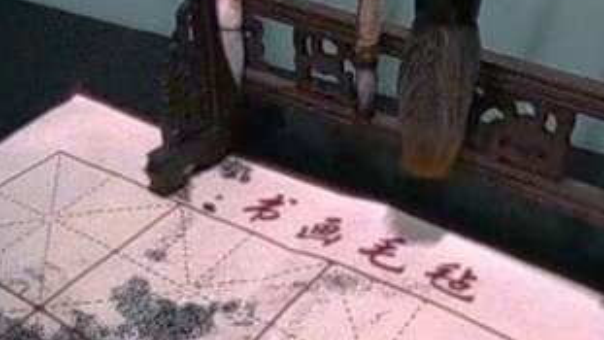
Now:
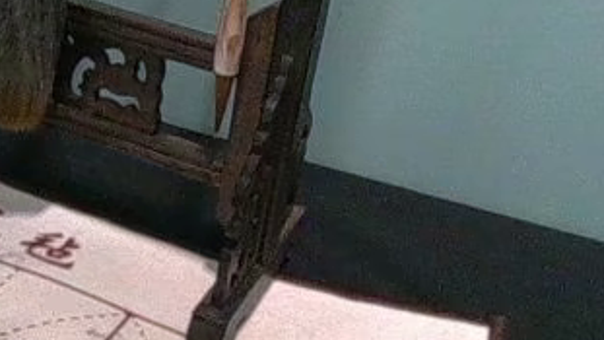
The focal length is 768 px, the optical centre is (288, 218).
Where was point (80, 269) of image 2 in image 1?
[480, 303]
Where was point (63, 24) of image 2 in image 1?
[476, 81]
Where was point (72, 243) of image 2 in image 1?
[470, 275]
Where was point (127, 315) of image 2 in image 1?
out of view
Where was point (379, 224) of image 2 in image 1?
out of view
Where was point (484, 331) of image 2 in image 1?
out of view
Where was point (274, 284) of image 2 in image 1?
out of view
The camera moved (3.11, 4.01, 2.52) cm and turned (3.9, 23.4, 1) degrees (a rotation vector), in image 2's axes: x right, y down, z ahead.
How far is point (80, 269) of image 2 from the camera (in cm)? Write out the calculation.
In image 1: (480, 303)
Lens distortion: small
Without the rotation = (480, 303) rotated by (-3.9, -23.4, -1) degrees = (163, 355)
Disparity in y = 355 − 269 = 86 px
Pixels from centre = 355 − 218 = 137 px
Depth = (focal length × move down − pixels from centre × move ahead) / disparity = (768 × 4.01 − 137 × 2.52) / 86 = (3079.68 − 345.24) / 86 = 2734.44 / 86 = 31.8 cm
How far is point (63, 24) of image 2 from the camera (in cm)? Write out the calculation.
In image 1: (476, 81)
Lens distortion: small
Without the rotation = (476, 81) rotated by (-3.9, -23.4, -1) degrees = (155, 136)
Disparity in y = 136 − 24 = 112 px
Pixels from centre = 136 − 218 = -82 px
Depth = (focal length × move down − pixels from centre × move ahead) / disparity = (768 × 4.01 − (-82) × 2.52) / 112 = (3079.68 − (-206.64)) / 112 = 3286.32 / 112 = 29.3 cm
